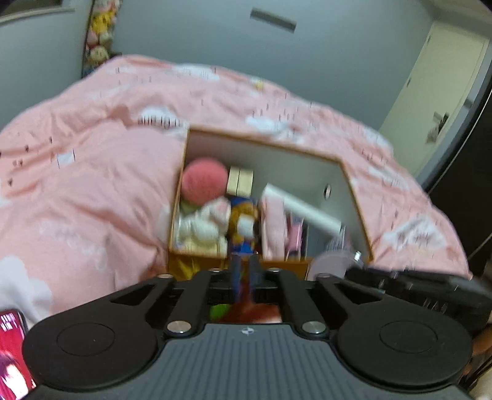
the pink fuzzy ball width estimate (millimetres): 71
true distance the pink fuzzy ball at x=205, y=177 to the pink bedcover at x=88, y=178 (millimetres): 175
